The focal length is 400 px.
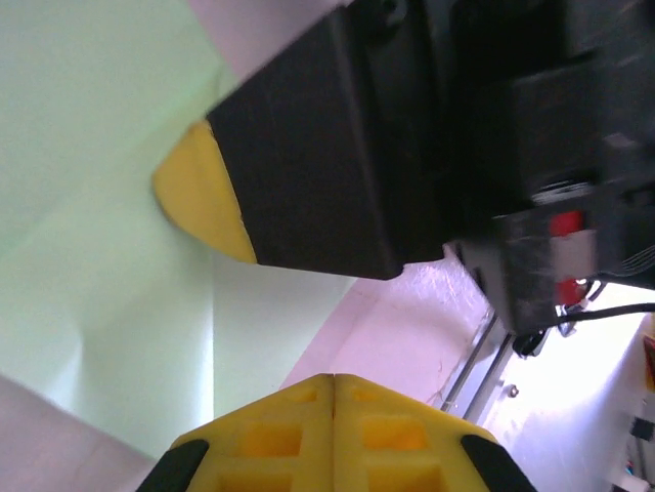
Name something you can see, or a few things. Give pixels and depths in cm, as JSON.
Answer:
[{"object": "sheet", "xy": [102, 256], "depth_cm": 11.1}]

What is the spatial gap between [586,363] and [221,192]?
0.466m

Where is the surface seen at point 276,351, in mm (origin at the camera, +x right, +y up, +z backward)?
(-20, -40, -154)

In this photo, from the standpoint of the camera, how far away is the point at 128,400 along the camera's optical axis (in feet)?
0.395

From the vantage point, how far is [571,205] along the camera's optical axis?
6.3cm

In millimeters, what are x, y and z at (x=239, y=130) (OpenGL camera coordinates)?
(-19, 25, -86)

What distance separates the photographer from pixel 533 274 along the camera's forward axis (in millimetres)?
70

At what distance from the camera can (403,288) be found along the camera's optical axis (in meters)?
0.201

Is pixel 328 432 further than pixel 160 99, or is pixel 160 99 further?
pixel 160 99

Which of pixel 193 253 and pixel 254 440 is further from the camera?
pixel 193 253

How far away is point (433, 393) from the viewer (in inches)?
9.15

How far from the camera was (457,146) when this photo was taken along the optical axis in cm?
8.7

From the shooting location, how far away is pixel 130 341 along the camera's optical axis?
0.119m

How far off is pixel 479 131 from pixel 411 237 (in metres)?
0.030

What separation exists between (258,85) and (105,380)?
0.308 ft

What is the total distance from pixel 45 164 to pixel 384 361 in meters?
0.159

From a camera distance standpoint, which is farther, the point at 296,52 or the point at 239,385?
the point at 239,385

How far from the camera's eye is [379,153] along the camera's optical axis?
0.087 metres
